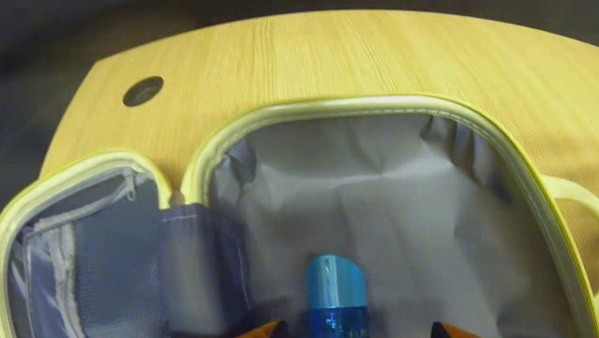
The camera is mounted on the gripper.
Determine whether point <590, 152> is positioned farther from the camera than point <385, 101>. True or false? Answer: true
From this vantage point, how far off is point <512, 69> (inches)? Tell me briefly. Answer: It's 13.4 inches away.
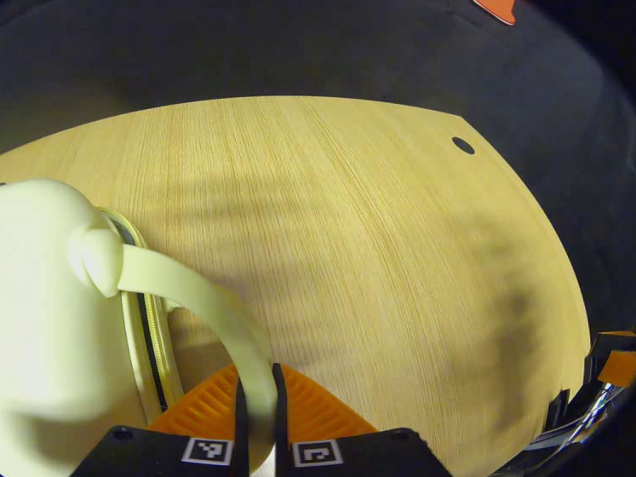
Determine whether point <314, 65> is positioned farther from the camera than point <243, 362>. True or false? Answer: true
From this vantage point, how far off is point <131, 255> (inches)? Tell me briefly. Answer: It's 3.7 inches away.
